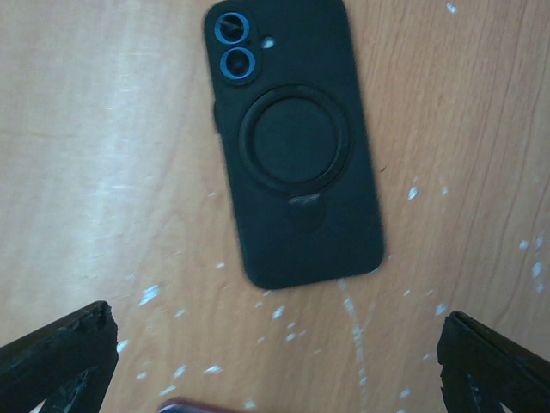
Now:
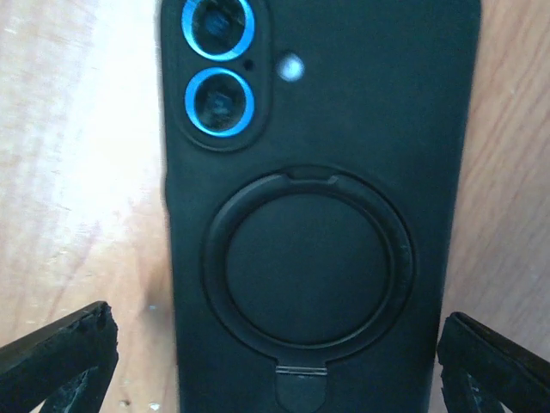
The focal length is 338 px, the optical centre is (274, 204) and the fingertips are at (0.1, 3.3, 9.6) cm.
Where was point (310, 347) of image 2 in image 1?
[306, 183]
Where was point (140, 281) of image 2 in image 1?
[203, 178]
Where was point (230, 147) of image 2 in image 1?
[246, 82]
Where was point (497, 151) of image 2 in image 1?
[375, 69]
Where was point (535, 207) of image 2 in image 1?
[403, 95]
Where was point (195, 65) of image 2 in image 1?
[223, 48]
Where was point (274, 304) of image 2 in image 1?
[282, 161]
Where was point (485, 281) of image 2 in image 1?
[391, 139]
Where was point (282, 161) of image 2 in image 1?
[272, 84]
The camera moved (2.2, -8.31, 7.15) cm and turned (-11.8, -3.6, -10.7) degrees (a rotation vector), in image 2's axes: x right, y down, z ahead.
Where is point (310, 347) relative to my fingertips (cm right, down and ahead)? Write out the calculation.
In image 1: (306, 183)
Lens distortion: small
Corrected for the turn = (306, 183) rotated by (11.8, 3.6, 10.7) degrees = (339, 120)
Shift in y = 120 - 347 = -227 px
Pixels from centre = 120 - 204 = -84 px
Depth = (focal length * move down - pixels from centre * move ahead) / shift = (338 * (-8.31) - (-84) * 7.15) / (-227) = (-2808.78 - (-600.6)) / (-227) = -2208.18 / (-227) = 9.7 cm
Right of the camera = (x - centre x) * depth / focal length = (310 - 274) * 9.7 / 338 = 1.0 cm
Down from the camera = (y - centre y) * depth / focal length = (347 - 204) * 9.7 / 338 = 4.1 cm
Offset = (right, down, depth) - fingertips = (1.0, 4.1, 9.7) - (0.1, 3.3, 9.6) = (0.9, 0.8, 0.1) cm
Would closing now pinch that exact spot? yes
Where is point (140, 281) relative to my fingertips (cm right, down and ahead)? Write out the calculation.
In image 1: (203, 178)
Lens distortion: small
Corrected for the turn = (203, 178) rotated by (11.8, 3.6, 10.7) degrees = (235, 95)
Shift in y = 95 - 281 = -186 px
Pixels from centre = 95 - 204 = -109 px
Depth = (focal length * move down - pixels from centre * move ahead) / shift = (338 * (-8.31) - (-109) * 7.15) / (-186) = (-2808.78 - (-779.35)) / (-186) = -2029.43 / (-186) = 10.9 cm
Right of the camera = (x - centre x) * depth / focal length = (140 - 274) * 10.9 / 338 = -4.3 cm
Down from the camera = (y - centre y) * depth / focal length = (281 - 204) * 10.9 / 338 = 2.5 cm
Offset = (right, down, depth) - fingertips = (-4.3, 2.5, 10.9) - (0.1, 3.3, 9.6) = (-4.4, -0.8, 1.3) cm
Would closing now pinch that exact spot? maybe
